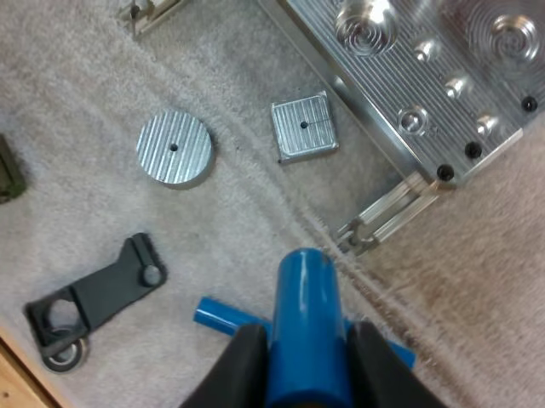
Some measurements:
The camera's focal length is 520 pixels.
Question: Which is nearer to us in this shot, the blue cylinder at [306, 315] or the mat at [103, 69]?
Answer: The blue cylinder

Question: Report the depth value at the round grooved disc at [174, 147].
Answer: 0.346 m

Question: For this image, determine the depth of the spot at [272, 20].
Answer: 0.383 m

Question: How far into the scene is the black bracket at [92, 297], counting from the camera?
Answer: 0.348 m

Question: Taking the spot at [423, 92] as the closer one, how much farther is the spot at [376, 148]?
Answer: 0.055 m

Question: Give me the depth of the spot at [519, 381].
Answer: 0.363 m

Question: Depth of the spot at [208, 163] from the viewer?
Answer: 0.348 m

